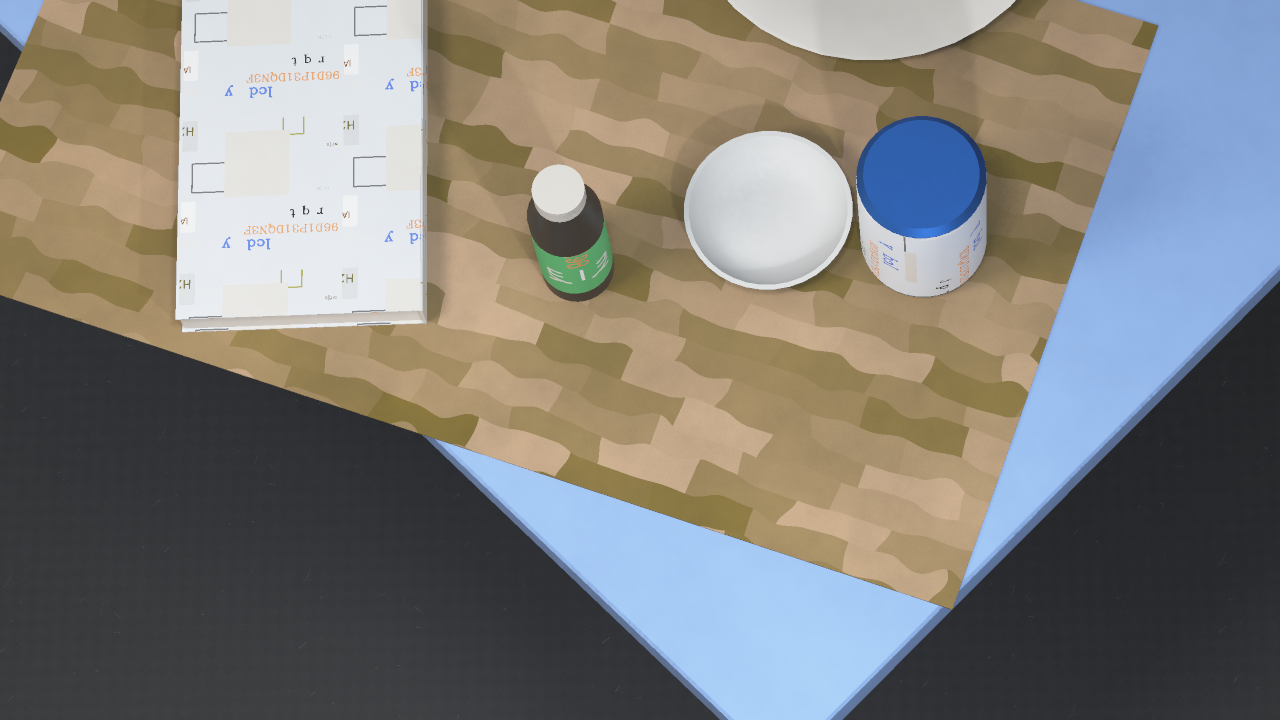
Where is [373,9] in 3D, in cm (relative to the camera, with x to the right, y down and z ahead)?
(-16.0, -21.0, 266.1)

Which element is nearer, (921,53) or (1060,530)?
(921,53)

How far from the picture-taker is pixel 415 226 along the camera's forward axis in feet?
8.581

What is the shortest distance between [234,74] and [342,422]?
68.2cm

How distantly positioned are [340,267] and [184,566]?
713mm

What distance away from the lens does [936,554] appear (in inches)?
100.54

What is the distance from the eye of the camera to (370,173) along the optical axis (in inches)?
103.47

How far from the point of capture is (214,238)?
8.603 ft

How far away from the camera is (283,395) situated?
3.311m

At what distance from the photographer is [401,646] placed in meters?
3.243

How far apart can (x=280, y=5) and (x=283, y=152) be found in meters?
0.095

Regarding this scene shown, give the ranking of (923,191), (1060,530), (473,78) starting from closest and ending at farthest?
(923,191) → (473,78) → (1060,530)

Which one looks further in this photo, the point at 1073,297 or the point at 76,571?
the point at 76,571

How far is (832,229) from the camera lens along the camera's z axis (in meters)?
2.610

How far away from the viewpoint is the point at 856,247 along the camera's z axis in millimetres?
2616

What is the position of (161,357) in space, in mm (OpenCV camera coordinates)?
(-359, -2, 3327)

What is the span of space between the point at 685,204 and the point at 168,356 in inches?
32.10
